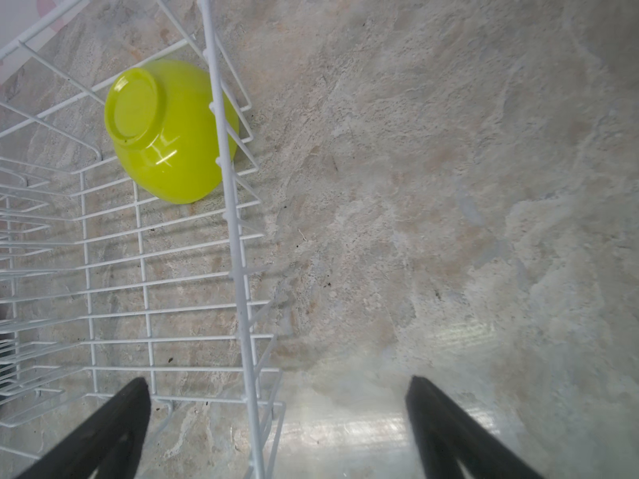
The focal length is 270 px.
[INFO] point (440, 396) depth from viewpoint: 9 cm
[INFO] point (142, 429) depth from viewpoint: 8 cm
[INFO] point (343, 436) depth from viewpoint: 22 cm
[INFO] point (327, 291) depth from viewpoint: 23 cm
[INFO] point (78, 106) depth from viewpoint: 30 cm
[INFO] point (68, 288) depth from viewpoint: 29 cm
